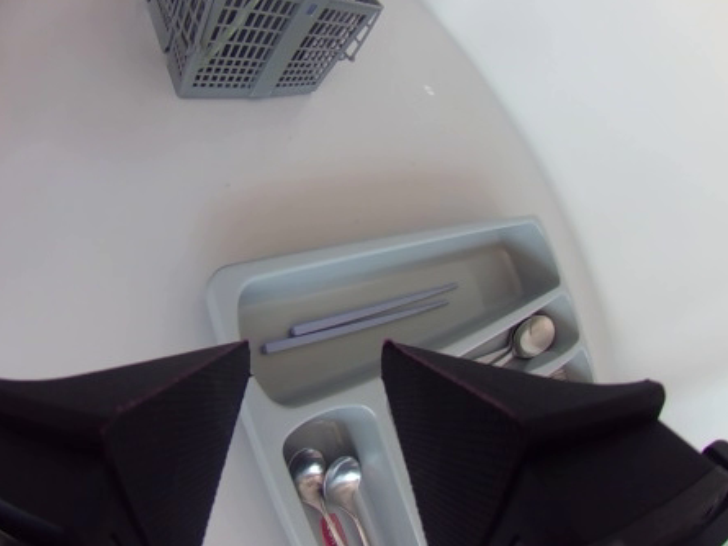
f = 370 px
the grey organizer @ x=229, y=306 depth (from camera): 0.18 metres.
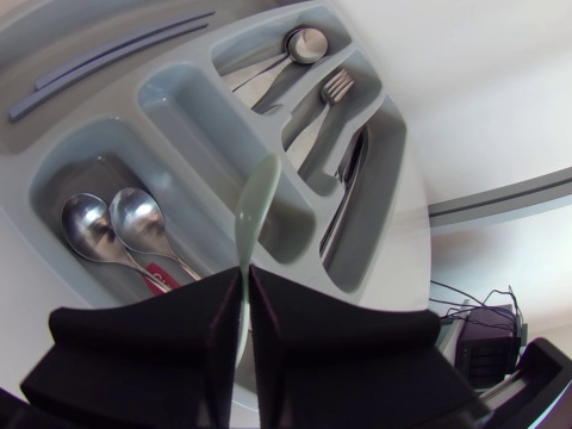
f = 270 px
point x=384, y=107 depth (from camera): 0.31 metres.
